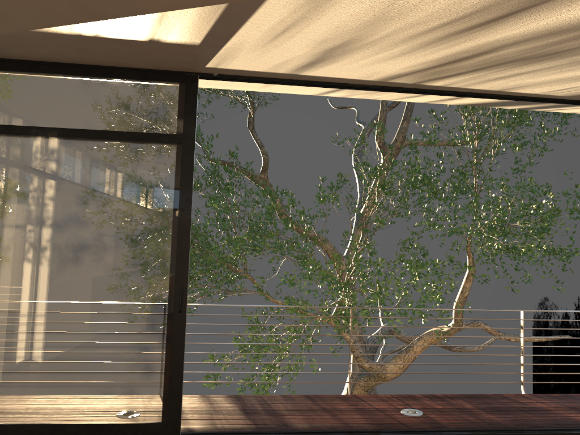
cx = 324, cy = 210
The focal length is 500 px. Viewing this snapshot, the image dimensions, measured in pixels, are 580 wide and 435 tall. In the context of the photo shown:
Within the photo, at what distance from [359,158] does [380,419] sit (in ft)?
36.9

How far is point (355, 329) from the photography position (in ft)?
41.4

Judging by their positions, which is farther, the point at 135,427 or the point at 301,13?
the point at 135,427

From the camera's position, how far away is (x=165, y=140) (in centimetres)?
345

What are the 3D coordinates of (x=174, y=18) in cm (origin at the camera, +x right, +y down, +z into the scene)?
(-68, -86, 225)

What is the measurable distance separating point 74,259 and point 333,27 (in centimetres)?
232

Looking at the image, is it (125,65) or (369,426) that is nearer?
(125,65)

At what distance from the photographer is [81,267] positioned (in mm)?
3328

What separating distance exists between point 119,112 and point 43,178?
0.66 metres

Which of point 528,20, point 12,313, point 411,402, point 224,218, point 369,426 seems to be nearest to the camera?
point 528,20

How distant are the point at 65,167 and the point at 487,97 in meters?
3.08

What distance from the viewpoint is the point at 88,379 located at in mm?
3278

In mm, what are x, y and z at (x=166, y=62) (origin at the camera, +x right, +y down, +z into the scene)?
(-1023, -951, 3229)

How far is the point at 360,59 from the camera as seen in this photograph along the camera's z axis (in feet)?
9.42

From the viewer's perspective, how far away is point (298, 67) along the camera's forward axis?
3.18 meters

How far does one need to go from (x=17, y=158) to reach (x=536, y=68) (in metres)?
3.32

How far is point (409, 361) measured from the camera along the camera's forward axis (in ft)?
36.9

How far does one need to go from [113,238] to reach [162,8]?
178 centimetres

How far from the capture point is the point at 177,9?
2125 millimetres

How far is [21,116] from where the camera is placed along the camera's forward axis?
3.36m

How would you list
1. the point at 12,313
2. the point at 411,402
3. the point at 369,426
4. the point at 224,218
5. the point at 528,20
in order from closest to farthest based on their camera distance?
the point at 528,20, the point at 12,313, the point at 369,426, the point at 411,402, the point at 224,218

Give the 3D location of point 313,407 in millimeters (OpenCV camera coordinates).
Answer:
(-95, 1599, 4054)

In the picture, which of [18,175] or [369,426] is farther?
[369,426]
